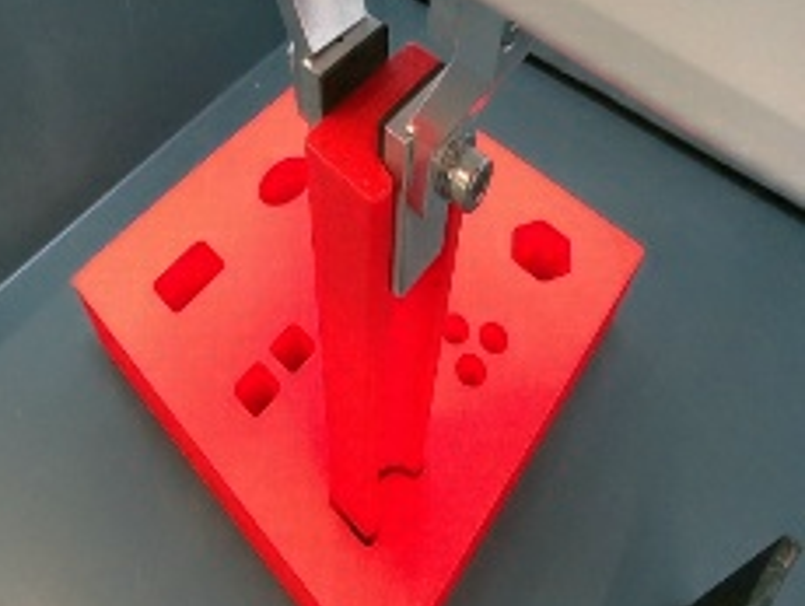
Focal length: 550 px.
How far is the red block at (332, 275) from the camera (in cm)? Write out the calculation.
Physical span ≈ 22.5 cm
Opposite edges: (222, 149), (513, 482)
Apparent span = sqrt((513 - 222)^2 + (482 - 149)^2) = 442 px
Depth = focal length * physical span / apparent span = 550 * 22.5 / 442 = 28.0 cm
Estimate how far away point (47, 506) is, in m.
0.29
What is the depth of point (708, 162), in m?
0.40
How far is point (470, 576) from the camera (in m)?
0.27
